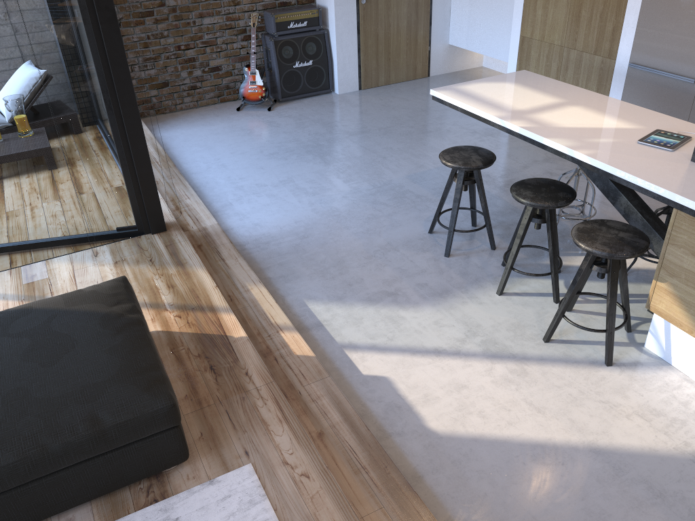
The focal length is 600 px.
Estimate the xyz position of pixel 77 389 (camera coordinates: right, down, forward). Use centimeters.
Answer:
(-100, 44, 222)

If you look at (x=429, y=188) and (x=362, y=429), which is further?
(x=429, y=188)

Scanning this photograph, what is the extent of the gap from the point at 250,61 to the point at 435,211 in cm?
326

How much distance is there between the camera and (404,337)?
130 inches

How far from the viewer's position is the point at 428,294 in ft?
11.9

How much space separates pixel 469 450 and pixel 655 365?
3.74ft

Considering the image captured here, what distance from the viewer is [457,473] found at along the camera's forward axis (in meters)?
2.53

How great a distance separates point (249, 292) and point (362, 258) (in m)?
0.84

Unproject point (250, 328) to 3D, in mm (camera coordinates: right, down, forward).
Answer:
(-522, 318, 3250)

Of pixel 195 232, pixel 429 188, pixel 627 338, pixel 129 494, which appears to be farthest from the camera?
pixel 429 188

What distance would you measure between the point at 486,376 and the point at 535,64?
363 cm

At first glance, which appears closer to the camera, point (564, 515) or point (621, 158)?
point (564, 515)

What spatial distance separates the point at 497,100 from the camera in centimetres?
380

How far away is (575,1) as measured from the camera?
16.2ft

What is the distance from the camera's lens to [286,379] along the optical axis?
2908 mm

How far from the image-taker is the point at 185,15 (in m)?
6.31

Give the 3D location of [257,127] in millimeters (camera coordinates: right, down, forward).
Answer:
(-929, -1474, 6218)

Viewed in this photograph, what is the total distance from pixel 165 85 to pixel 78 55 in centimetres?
332

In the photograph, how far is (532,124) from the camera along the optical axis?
11.2 feet

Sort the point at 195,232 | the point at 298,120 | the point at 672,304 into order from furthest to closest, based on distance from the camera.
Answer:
the point at 298,120 > the point at 195,232 > the point at 672,304

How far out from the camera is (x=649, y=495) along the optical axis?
2.41m

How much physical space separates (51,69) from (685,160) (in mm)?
3385

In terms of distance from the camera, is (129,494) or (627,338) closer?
(129,494)
